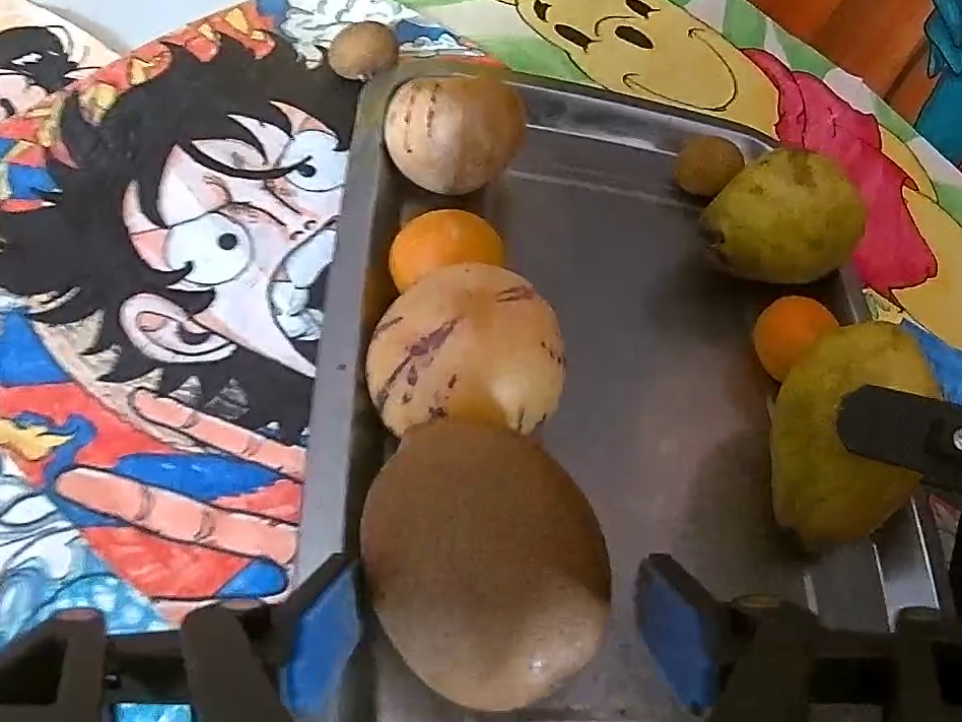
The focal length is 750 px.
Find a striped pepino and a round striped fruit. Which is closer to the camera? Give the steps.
Striped pepino: pixel (463, 348), depth ≈ 17.3 cm
Round striped fruit: pixel (452, 129), depth ≈ 23.4 cm
Depths: 17.3 < 23.4
Closer: striped pepino
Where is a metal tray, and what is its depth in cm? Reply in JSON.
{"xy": [655, 393], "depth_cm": 24.0}
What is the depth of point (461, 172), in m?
0.243
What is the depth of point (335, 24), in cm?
30.9
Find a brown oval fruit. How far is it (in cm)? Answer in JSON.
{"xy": [487, 561], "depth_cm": 11.8}
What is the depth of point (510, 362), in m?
0.176
